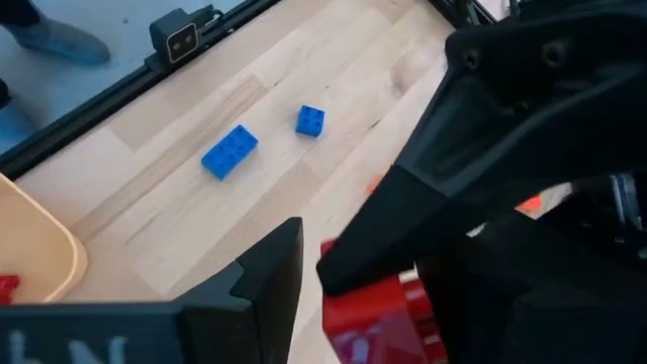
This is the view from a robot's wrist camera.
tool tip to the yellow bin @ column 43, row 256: 36 centimeters
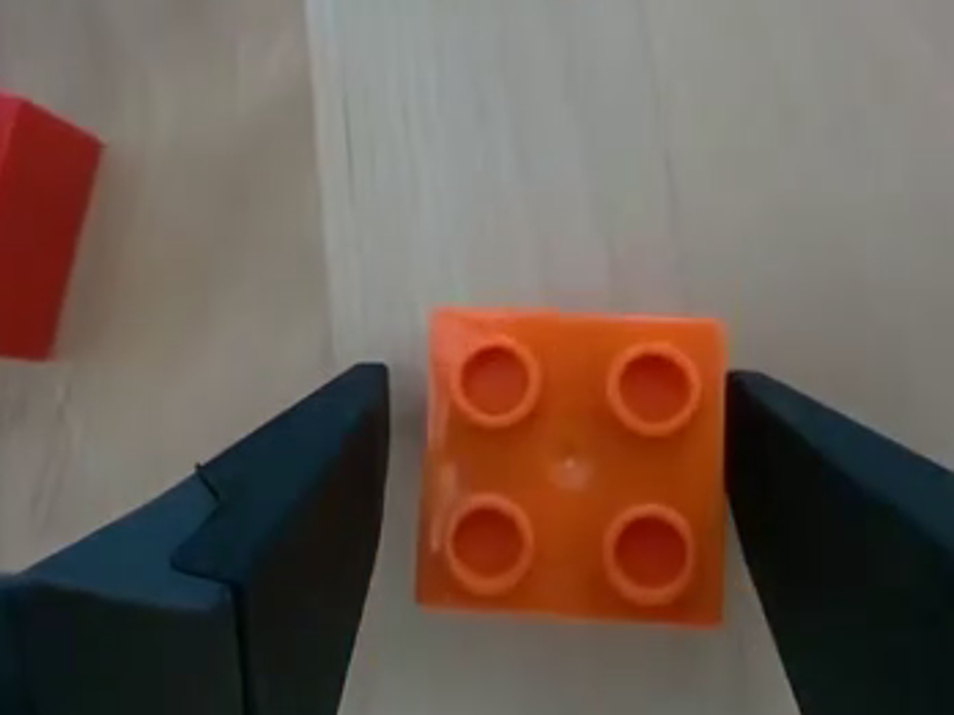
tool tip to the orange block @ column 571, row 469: 2 centimeters
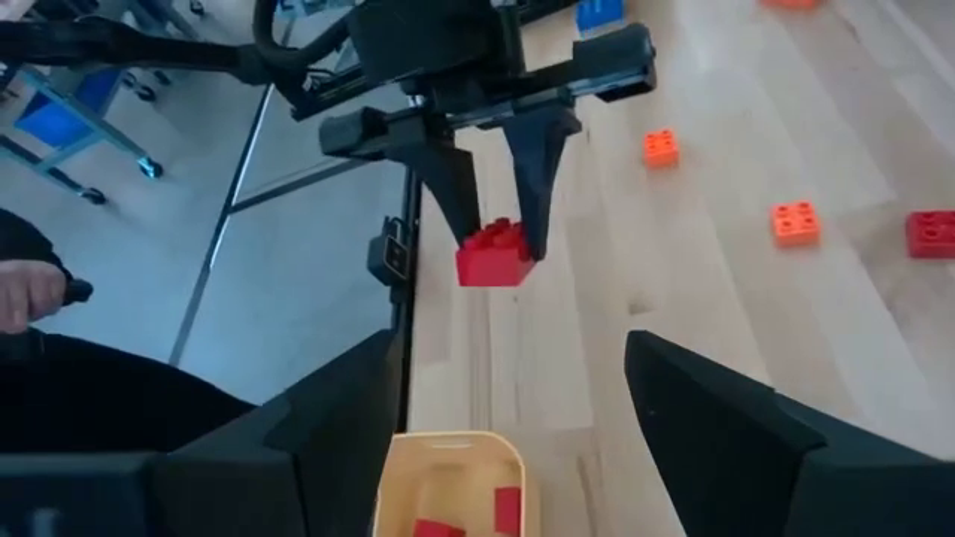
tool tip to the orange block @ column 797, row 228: 41 centimeters
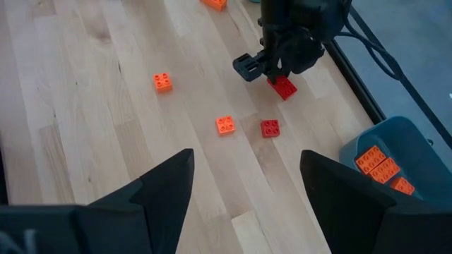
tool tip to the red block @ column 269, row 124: 36 centimeters
